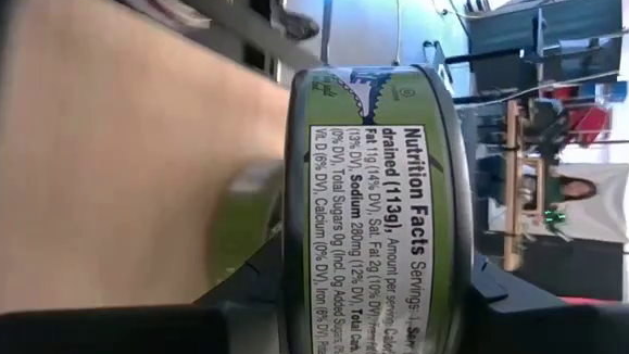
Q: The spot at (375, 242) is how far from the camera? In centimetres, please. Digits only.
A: 6.6
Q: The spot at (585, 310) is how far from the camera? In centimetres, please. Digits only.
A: 4.0
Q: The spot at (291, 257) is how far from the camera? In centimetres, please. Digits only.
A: 6.7
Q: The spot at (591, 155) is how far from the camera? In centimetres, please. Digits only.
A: 313.5
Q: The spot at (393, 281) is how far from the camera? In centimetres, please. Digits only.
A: 6.6
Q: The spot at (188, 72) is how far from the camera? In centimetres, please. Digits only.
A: 13.6
